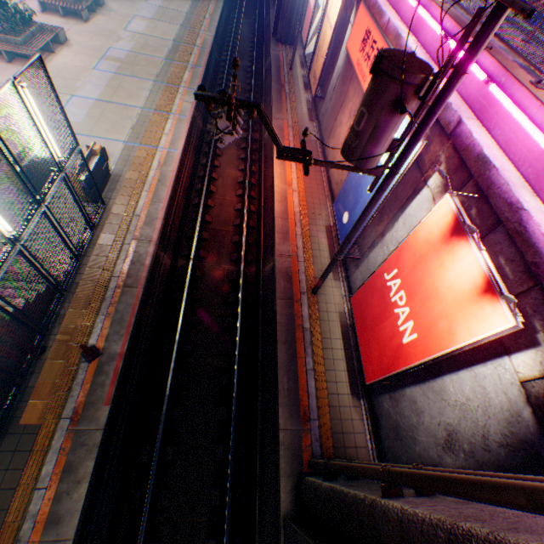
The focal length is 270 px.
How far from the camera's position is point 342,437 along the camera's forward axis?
7711mm

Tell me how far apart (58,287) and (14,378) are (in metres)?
2.49

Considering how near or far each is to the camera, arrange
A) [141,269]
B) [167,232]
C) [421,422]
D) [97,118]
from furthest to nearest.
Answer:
[97,118]
[167,232]
[141,269]
[421,422]

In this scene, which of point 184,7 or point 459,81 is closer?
point 459,81

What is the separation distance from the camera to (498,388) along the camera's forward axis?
177 inches

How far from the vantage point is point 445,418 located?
548 centimetres

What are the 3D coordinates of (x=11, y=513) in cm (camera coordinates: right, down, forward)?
(-550, 511, 575)

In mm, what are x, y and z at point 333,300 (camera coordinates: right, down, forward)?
(2290, 1058, 10109)

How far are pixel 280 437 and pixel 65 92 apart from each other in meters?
18.4

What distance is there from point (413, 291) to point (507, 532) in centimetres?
402

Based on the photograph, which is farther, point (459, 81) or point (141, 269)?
point (141, 269)

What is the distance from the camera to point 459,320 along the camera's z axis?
15.0 ft

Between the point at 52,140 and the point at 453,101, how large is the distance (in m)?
9.61

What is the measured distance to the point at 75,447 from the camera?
6523 millimetres

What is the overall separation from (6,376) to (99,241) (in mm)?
4660

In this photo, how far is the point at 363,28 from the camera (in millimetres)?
10875

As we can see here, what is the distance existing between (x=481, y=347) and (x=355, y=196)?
5.68 m

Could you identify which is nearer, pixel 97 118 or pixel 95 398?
pixel 95 398

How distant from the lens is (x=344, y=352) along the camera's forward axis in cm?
909

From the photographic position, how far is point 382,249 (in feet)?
27.4

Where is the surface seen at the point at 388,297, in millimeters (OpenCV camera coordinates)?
(2838, 634, 6652)

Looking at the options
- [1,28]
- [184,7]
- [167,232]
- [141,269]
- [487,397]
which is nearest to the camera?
[487,397]

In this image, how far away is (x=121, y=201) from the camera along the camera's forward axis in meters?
10.7
